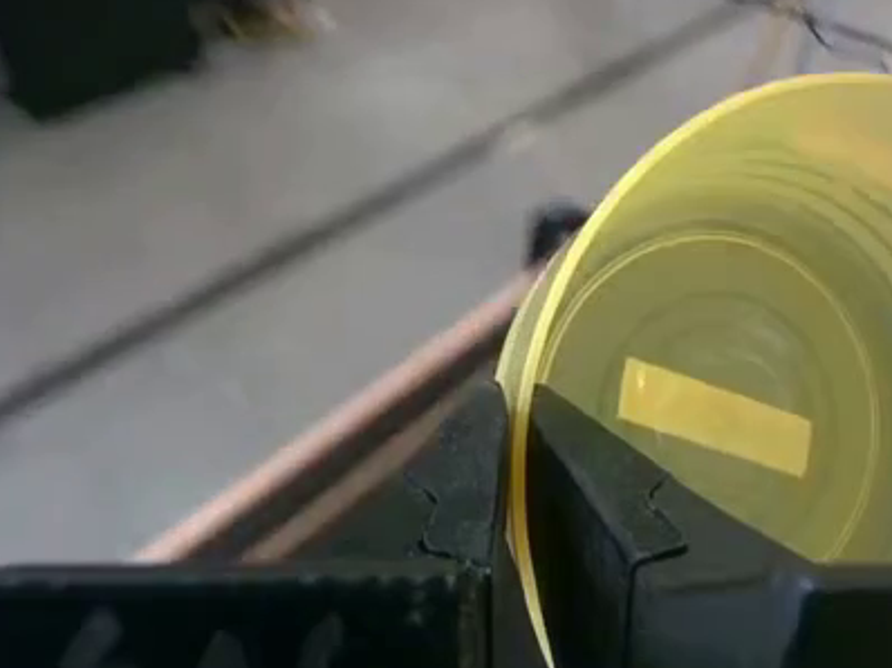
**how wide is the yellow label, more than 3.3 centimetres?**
no

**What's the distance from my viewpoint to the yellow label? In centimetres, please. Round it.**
~16 centimetres

